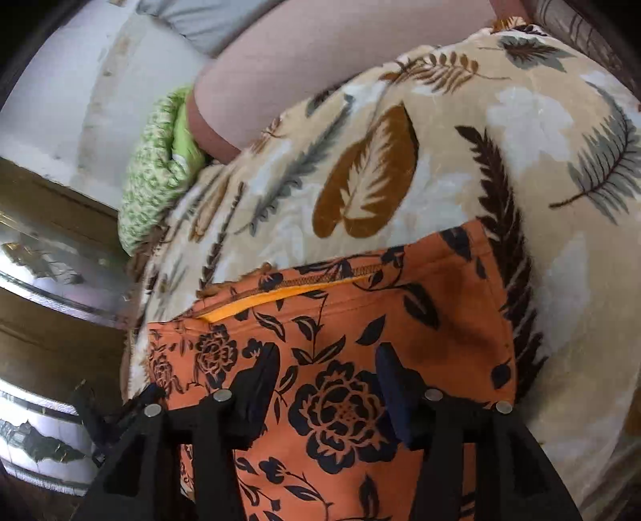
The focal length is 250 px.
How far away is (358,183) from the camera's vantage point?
0.225 metres

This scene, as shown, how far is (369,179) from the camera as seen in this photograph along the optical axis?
217 millimetres

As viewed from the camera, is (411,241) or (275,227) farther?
(275,227)

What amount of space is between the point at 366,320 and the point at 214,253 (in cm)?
29.8

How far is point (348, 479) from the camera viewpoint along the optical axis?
0.390 ft

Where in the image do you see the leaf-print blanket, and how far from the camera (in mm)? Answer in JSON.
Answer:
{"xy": [361, 161], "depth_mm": 229}

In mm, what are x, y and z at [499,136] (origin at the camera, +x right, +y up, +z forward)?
(144, 120, 138)

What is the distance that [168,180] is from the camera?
47.2 cm

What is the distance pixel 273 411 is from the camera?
0.551 ft

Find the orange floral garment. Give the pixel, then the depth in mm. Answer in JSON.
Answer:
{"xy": [361, 320], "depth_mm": 157}

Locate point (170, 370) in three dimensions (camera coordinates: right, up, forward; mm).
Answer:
(-231, -133, 298)

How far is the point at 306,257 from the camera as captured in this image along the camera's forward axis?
0.780 feet

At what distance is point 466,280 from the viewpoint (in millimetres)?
121

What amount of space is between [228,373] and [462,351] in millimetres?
207

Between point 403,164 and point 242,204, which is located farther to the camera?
point 242,204

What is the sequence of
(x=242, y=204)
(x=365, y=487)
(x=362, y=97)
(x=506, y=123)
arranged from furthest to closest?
(x=242, y=204) → (x=362, y=97) → (x=506, y=123) → (x=365, y=487)

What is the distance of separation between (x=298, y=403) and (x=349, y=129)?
0.289 m

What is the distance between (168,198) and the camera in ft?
1.679

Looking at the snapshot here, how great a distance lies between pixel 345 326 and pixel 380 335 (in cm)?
2.7
